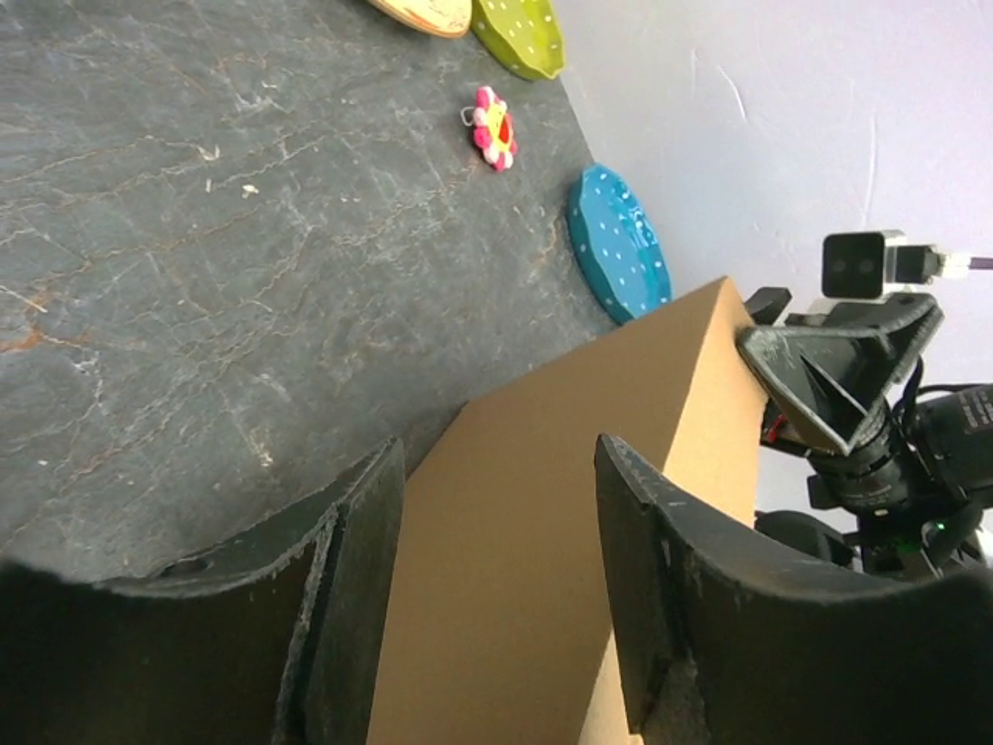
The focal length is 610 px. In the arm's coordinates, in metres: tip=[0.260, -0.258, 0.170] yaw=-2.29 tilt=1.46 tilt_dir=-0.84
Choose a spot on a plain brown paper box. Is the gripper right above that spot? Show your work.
Plain brown paper box: at (498, 644)
Where the gripper would land: (193, 555)
Error right in the image ≈ 0.033 m
Error up in the image ≈ -0.039 m
Image right, in the arm's axes = (cos(yaw), sin(yaw)) = (cos(-2.29), sin(-2.29)) = (-0.659, -0.752)
Image up, in the arm's axes = (-sin(yaw), cos(yaw)) = (0.752, -0.659)
Move = error right · image right + error up · image up = 0.033 · (-0.659, -0.752) + (-0.039) · (0.752, -0.659) = (-0.051, 0.001) m
Goal = tip + move = (0.260, -0.258) + (-0.051, 0.001) = (0.209, -0.257) m
Distance to move = √((-0.051)² + 0.001²) = 0.051 m
Lined up (within 0.02 m)? 0.051 ≥ 0.02, so no
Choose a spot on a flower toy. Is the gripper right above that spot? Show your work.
Flower toy: at (494, 138)
Where the gripper would land: (193, 555)
Error right in the image ≈ 0.144 m
Error up in the image ≈ 0.362 m
Image right, in the arm's axes = (cos(yaw), sin(yaw)) = (cos(-2.29), sin(-2.29)) = (-0.659, -0.752)
Image up, in the arm's axes = (-sin(yaw), cos(yaw)) = (0.752, -0.659)
Move = error right · image right + error up · image up = 0.144 · (-0.659, -0.752) + 0.362 · (0.752, -0.659) = (0.177, -0.347) m
Goal = tip + move = (0.260, -0.258) + (0.177, -0.347) = (0.437, -0.605) m
Distance to move = √(0.177² + (-0.347)²) = 0.390 m
Lined up (within 0.02 m)? 0.390 ≥ 0.02, so no
